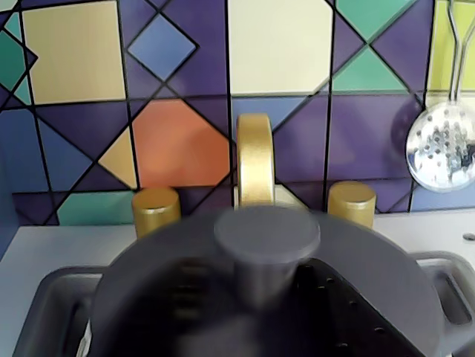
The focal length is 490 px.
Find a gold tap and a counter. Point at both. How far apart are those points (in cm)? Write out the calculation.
Gold tap: at (254, 160), depth ≈ 22.8 cm
Counter: at (52, 249), depth ≈ 32.5 cm
Offset in the image plane ≈ 15.0 cm
Depth offset = 32.5 − 22.8 = 9.7 cm
Total distance = √(offset in the image plane² + depth offset²) = √(15.0² + 9.7²) = 17.9 cm
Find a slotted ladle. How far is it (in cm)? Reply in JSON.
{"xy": [441, 145], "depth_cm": 28.7}
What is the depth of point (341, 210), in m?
0.277
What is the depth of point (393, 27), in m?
0.278
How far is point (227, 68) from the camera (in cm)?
28.6
